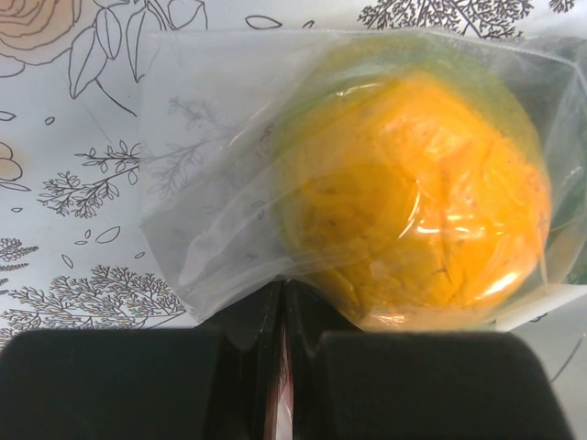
does the camera sit more than 0.07 meters from the surface at (71, 248)
(yes/no)
Yes.
From this vantage point, how far off is the surface at (153, 236)?
Around 0.131 meters.
Is the surface at (429, 148) at less than 0.2 meters from the camera? (yes/no)
Yes.
From the camera's viewpoint, is the surface at (509, 235) closer in than the surface at (260, 156)? (yes/no)
Yes.
Kindly provide the distance between the surface at (260, 156) and the surface at (153, 236).
Around 0.051 meters.
